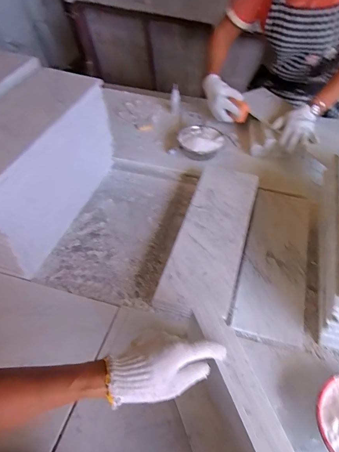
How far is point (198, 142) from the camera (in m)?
0.95
